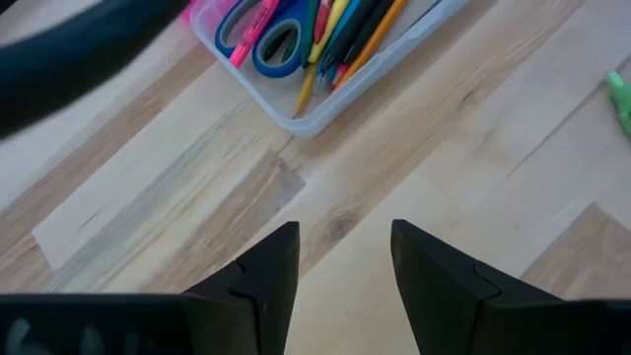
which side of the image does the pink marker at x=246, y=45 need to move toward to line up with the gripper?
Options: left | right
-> right
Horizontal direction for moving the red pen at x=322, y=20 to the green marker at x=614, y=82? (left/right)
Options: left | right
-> right
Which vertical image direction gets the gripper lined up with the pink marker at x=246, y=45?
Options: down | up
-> up
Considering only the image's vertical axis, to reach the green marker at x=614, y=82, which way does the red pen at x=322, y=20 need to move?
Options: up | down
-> down
